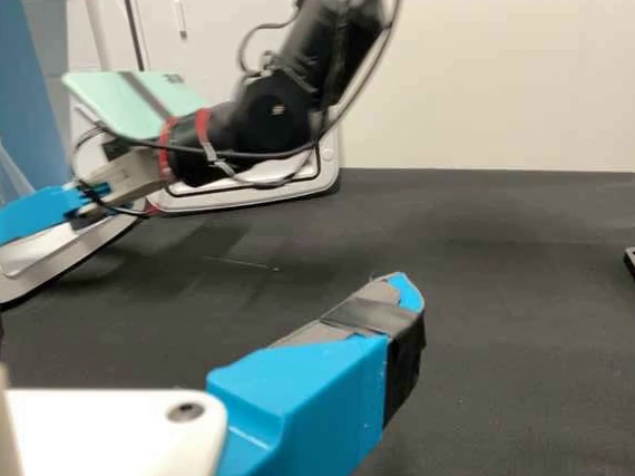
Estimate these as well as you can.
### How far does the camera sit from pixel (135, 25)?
~59.3 cm

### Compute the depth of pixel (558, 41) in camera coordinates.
~68.2 cm

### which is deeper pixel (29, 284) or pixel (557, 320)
pixel (29, 284)

